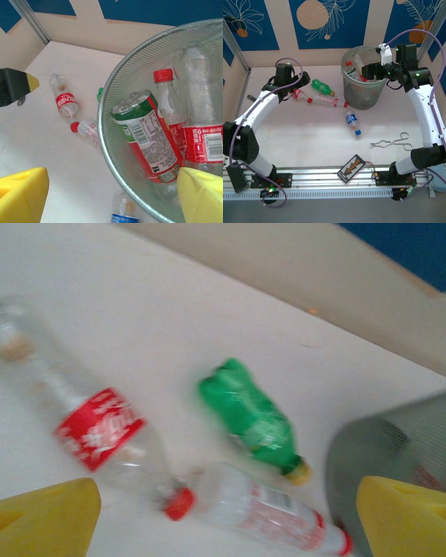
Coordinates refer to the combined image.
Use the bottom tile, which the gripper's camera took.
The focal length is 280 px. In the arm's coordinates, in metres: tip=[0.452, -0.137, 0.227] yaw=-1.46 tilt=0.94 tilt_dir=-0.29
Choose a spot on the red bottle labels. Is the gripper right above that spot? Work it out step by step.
Red bottle labels: at (97, 428)
Spot straight below the gripper: (130, 498)
Error right in the image: about -0.040 m
Error up in the image: about 0.051 m
Image right, in the arm's axes = (cos(yaw), sin(yaw)) = (cos(-1.46), sin(-1.46)) = (0.111, -0.994)
Image up, in the arm's axes = (-sin(yaw), cos(yaw)) = (0.994, 0.111)
Move = error right * image right + error up * image up = -0.040 * (0.111, -0.994) + 0.051 * (0.994, 0.111) = (0.046, 0.045) m
New position = tip + move = (0.452, -0.137) + (0.046, 0.045) = (0.498, -0.092) m
Length of the move = sqrt(0.046^2 + 0.045^2) = 0.064 m
Lined up (within 0.02 m)? 0.064 >= 0.02, so no
